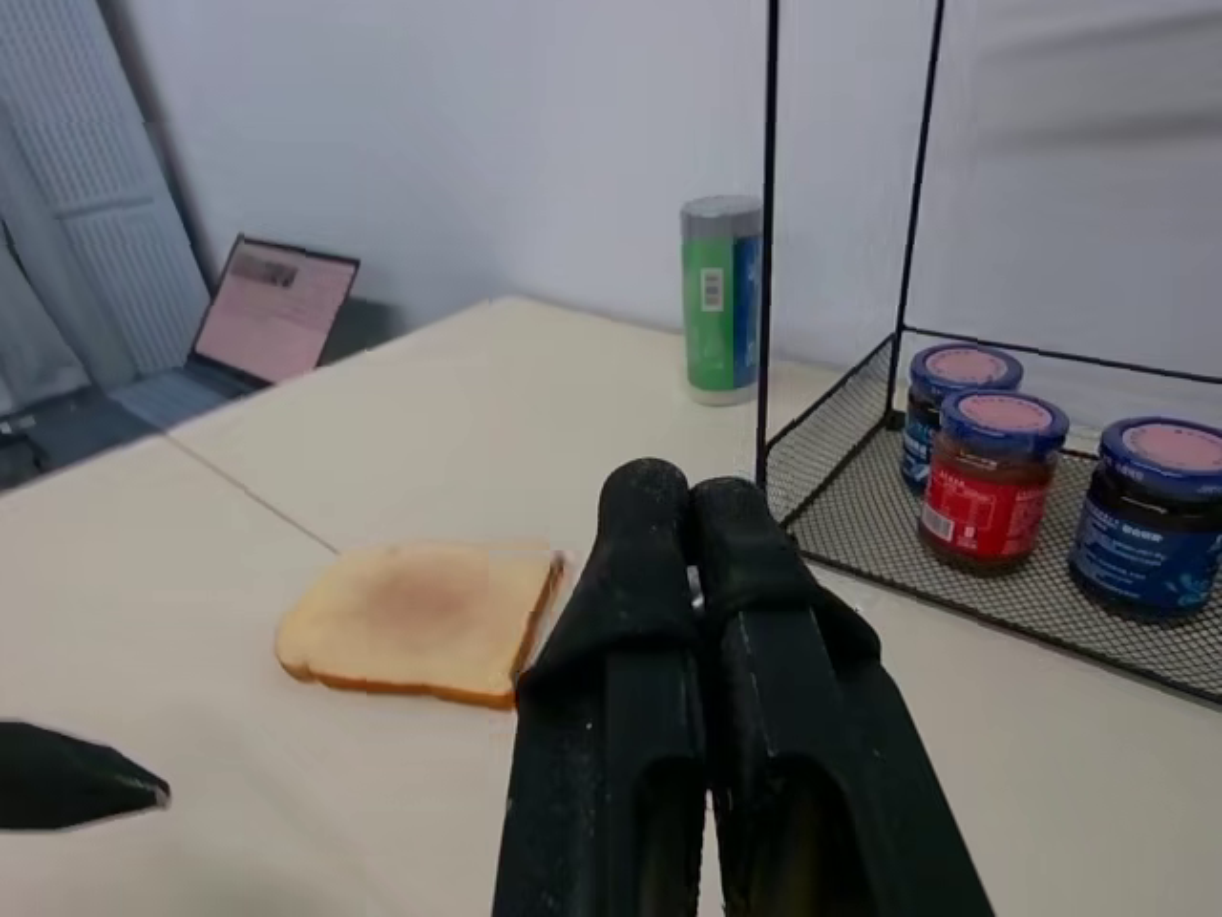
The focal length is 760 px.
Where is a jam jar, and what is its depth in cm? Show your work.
Location: (1148, 549)
Opposite edges: (1131, 613), (1181, 421)
Span in the image = sqrt((1181 - 1131)**2 + (613 - 421)**2) = 198 px
True span ~ 9.2 cm
Distance from the camera = focal length * true span / span in the image = 760 * 9.2 / 198 = 35.3 cm
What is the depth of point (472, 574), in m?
0.405
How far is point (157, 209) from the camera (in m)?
1.251
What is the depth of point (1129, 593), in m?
0.347
